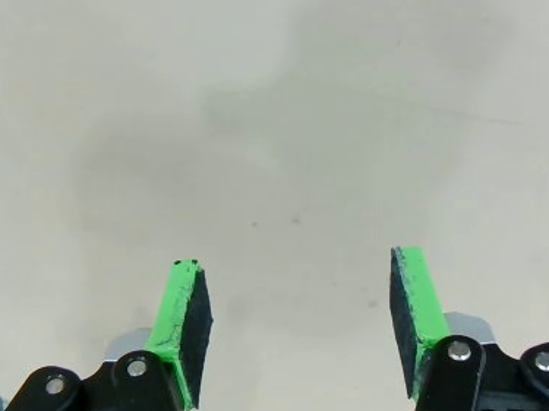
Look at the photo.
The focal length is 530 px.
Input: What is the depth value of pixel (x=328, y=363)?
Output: ~37.4 centimeters
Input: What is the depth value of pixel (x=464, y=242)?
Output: ~33.0 centimeters
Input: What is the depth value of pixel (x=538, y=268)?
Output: ~33.7 centimeters
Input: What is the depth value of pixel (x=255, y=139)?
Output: ~30.5 centimeters
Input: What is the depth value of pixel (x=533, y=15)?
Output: ~26.7 centimeters
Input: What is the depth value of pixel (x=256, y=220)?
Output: ~32.7 centimeters
